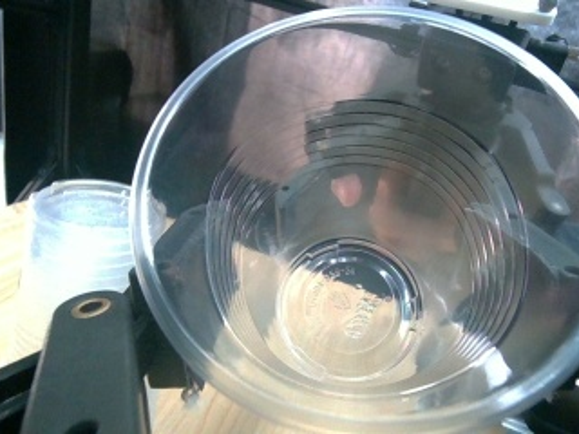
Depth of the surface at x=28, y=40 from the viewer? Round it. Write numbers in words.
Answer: One hundred sixteen centimetres
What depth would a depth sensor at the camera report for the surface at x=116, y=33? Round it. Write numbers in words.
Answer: One hundred thirty-seven centimetres
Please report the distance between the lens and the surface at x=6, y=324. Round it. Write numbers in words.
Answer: Thirty-three centimetres
